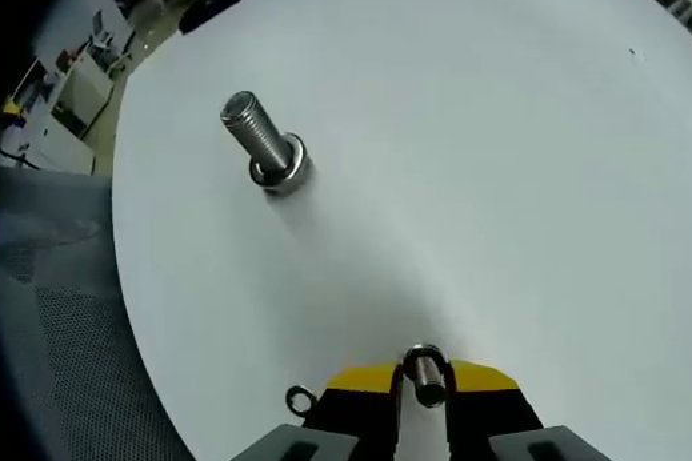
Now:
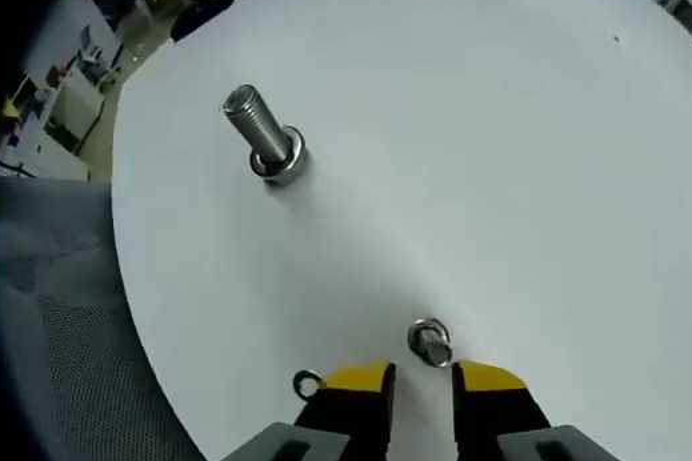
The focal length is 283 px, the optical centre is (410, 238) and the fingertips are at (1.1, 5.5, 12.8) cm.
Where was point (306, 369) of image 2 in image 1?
[299, 385]
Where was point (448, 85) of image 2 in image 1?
[458, 93]
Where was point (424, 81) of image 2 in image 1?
[434, 88]
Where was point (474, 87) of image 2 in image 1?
[484, 95]
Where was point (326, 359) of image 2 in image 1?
[321, 373]
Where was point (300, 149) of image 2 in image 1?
[301, 158]
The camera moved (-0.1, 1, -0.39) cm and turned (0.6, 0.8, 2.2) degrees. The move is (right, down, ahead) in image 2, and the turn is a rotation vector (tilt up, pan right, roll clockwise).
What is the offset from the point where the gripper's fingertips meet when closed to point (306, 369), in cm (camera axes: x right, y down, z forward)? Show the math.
Match in image 1: (299, 385)
Lens distortion: too large to triangulate
Depth ≈ 13.5 cm
Right of the camera ≈ -5.7 cm
Down from the camera ≈ 7.2 cm
Offset = (right, down, depth) − fingertips = (-5.7, 7.2, 13.5) − (1.1, 5.5, 12.8) = (-6.8, 1.7, 0.7) cm
Is that point where the fingertips would close? no
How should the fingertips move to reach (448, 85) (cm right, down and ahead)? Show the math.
Match in image 1: (458, 93)
Lens distortion: too large to triangulate
Depth ≈ 18.3 cm
Right of the camera ≈ 2.8 cm
Down from the camera ≈ -11.1 cm
Offset = (right, down, depth) − fingertips = (2.8, -11.1, 18.3) − (1.1, 5.5, 12.8) = (1.7, -16.6, 5.5) cm
Is that point where the fingertips would close? no
